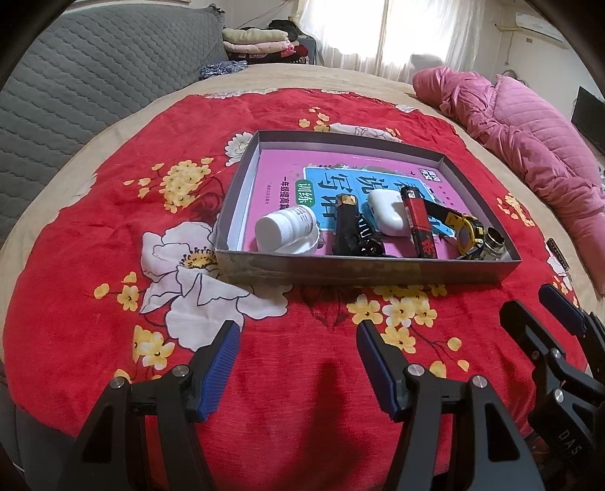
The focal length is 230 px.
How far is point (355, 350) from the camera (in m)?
0.15
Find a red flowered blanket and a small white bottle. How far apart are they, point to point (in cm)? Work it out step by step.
Red flowered blanket: at (120, 289), depth ≈ 15.7 cm
Small white bottle: at (280, 229), depth ≈ 15.4 cm
Difference in the image plane ≈ 14.9 cm
Depth difference = 15.7 − 15.4 = 0.3 cm
Straight-line distance = √(difference in the image plane² + depth difference²) = √(14.9² + 0.3²) = 14.9 cm
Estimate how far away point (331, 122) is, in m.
0.39
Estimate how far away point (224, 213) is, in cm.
18.0
